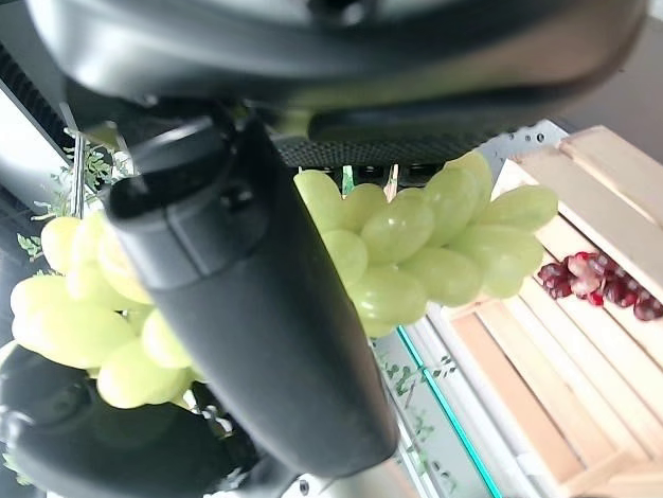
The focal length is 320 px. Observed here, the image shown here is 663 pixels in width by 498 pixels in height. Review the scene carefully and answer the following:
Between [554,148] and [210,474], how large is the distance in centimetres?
45.1

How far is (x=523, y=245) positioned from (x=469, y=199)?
2.0 cm

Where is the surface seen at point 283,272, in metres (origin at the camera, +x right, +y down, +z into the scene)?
(-0.009, 0.004, 0.059)

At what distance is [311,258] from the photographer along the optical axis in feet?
0.21

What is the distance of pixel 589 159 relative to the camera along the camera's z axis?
0.36m

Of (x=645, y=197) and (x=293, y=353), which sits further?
(x=645, y=197)

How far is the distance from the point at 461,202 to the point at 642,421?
0.65m

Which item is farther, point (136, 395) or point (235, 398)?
point (136, 395)

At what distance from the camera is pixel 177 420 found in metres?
0.13

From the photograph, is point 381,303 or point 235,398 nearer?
point 235,398

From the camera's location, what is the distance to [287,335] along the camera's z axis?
6.3 centimetres

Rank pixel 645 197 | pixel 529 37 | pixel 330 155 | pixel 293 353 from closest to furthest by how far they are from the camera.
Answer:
1. pixel 529 37
2. pixel 293 353
3. pixel 330 155
4. pixel 645 197

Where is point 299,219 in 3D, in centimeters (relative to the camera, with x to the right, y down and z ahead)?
(-0.6, -0.6, 6.3)

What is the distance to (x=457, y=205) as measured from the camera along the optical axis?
9.9 cm

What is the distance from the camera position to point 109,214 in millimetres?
53

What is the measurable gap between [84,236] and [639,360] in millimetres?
649

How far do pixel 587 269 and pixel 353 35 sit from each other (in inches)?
20.17

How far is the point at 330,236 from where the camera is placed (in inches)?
4.01

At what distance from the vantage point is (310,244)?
65mm

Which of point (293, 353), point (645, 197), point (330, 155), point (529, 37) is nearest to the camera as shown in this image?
point (529, 37)

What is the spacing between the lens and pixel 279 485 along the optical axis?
0.13m

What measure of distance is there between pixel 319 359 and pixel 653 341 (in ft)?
1.88

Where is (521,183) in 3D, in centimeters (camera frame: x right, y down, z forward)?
(22.1, -7.6, 38.0)
